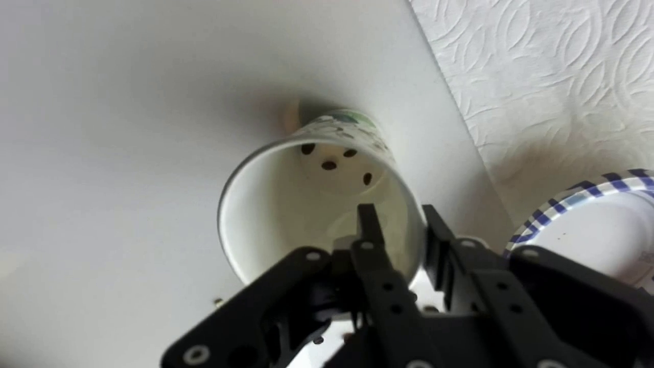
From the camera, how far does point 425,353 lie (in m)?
0.073

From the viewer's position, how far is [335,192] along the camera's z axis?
252 mm

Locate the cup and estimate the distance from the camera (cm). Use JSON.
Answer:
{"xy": [286, 214], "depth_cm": 20.2}

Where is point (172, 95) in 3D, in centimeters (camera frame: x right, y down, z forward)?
(-10.4, -6.0, 24.9)

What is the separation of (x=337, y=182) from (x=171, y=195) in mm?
129

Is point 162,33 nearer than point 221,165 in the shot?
Yes

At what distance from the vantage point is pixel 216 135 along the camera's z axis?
10.18 inches

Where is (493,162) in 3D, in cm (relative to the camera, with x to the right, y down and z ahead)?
(10.9, -1.6, 24.9)

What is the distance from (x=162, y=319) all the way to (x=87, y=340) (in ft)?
0.292

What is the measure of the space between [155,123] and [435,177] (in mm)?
197

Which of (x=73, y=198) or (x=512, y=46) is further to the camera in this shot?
(x=73, y=198)

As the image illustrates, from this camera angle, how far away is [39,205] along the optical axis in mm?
297

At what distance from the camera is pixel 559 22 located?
0.211 meters

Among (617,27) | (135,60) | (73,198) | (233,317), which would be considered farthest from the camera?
(73,198)

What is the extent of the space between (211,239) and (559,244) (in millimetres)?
260

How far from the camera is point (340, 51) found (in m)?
0.228

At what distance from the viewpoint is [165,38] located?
0.233 meters

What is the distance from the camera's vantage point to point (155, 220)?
294 mm
